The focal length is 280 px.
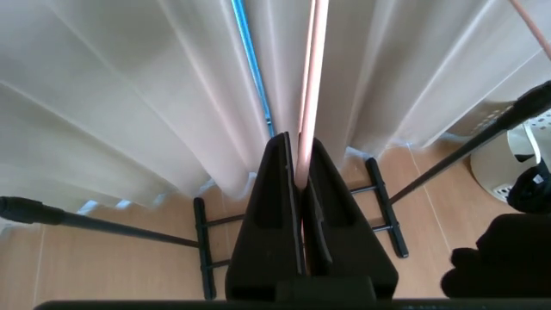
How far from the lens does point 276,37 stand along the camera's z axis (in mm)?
477

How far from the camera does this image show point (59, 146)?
2.303ft

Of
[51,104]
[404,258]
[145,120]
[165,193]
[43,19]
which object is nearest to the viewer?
[43,19]

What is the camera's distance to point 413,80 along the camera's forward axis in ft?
2.210

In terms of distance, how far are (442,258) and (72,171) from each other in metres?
1.260

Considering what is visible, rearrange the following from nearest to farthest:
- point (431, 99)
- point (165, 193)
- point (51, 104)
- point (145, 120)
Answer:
point (51, 104), point (145, 120), point (431, 99), point (165, 193)

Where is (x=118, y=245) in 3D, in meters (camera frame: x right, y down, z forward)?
(-0.652, 0.383, 1.184)

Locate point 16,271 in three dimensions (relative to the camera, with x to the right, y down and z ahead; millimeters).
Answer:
(-1073, 489, 1176)

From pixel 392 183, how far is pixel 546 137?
0.604 m

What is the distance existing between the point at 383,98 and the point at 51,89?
0.777 m

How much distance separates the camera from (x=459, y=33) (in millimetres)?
513

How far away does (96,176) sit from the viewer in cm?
88.1

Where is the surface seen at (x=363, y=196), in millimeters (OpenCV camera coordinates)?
(374, 168, 1147)

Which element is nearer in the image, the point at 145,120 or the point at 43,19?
the point at 43,19

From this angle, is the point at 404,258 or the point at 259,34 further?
the point at 404,258

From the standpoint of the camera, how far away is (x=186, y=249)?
115.2cm

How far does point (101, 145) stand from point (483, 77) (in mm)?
1034

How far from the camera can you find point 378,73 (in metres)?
0.718

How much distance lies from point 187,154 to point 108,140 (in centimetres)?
25.7

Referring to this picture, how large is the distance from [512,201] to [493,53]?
1.586 ft

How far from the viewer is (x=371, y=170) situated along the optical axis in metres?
1.166

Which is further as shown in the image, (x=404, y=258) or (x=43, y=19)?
(x=404, y=258)

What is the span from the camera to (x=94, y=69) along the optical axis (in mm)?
500
